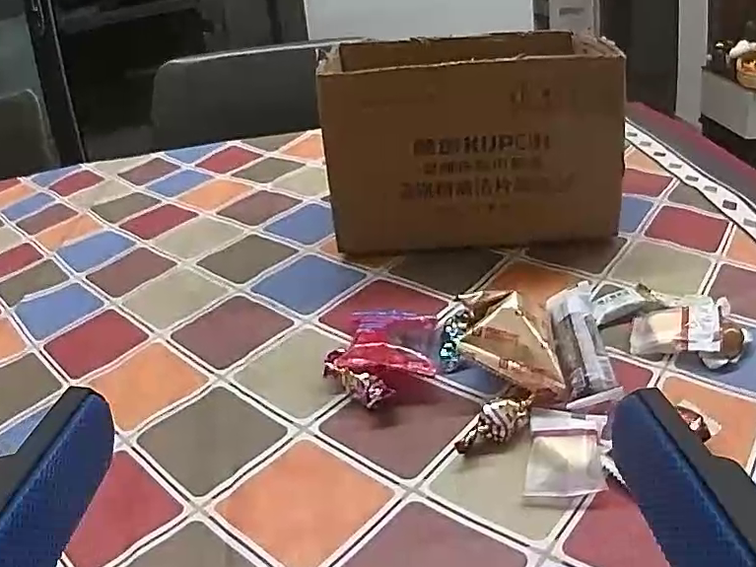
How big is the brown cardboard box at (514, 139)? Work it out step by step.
Actual size ≈ 22.4 cm
Endpoints: (325, 150), (622, 133)
Size in the image = √((622 − 325)² + (150 − 133)²) = 297 px
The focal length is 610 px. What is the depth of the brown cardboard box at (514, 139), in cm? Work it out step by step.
Distance = focal length × actual size ÷ size in the image = 610 × 22.4 ÷ 297 = 46.0 cm
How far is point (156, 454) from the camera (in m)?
0.31
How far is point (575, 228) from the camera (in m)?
0.46
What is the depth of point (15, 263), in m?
0.55
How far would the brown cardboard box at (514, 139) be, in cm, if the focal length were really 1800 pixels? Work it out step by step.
Distance = focal length × actual size ÷ size in the image = 1800 × 22.4 ÷ 297 = 135.8 cm
